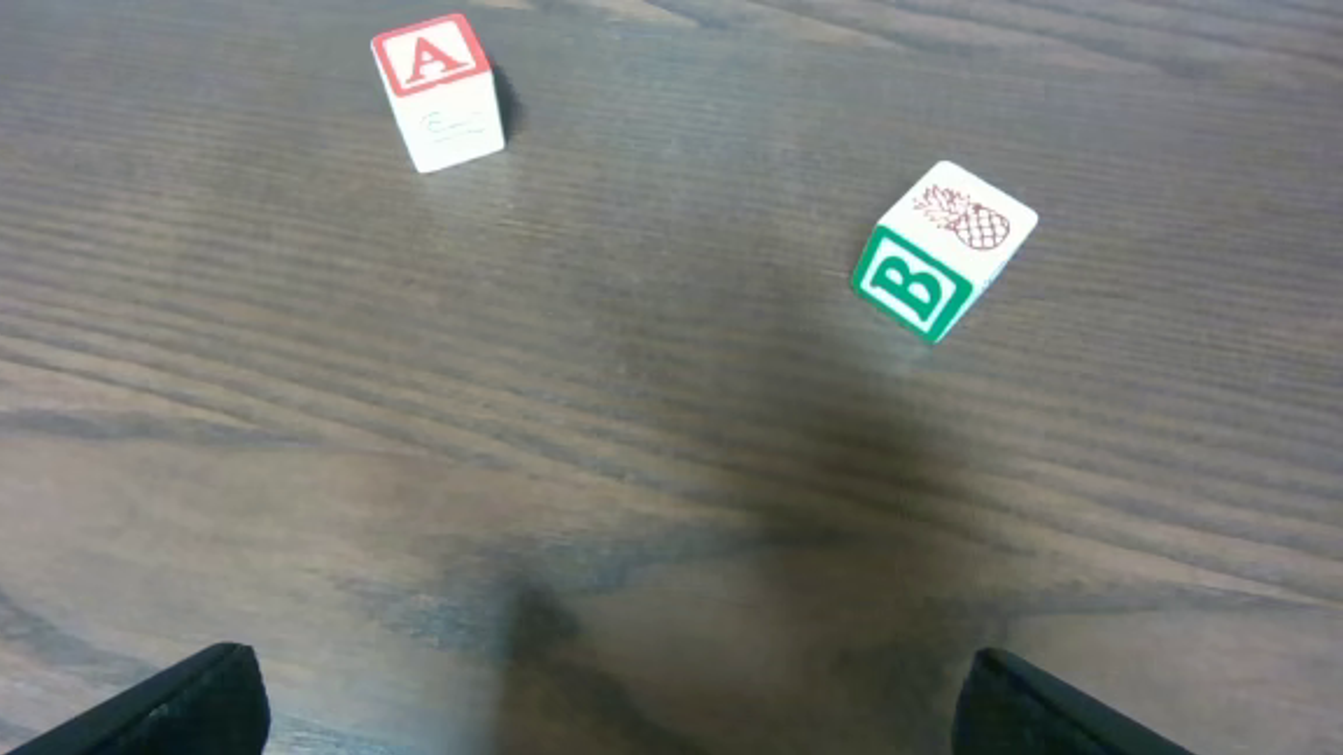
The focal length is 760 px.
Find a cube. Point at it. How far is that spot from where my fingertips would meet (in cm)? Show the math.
Where the fingertips would meet: pixel (594, 688), depth ~ 9.5 cm
Cube: pixel (952, 231), depth ~ 19.1 cm
Forward = object depth - fingertip depth = 19.1 - 9.5 = 9.6 cm
Right of the fingertips ~ 9.0 cm
Down from the fingertips ~ -8.2 cm
Total distance = sqrt(forward**2 + right**2 + down**2) = sqrt(9.6**2 + 9.0**2 + (-8.2)**2) = 15.5 cm
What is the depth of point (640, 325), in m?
0.22
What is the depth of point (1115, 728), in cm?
7.1
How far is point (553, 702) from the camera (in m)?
0.17
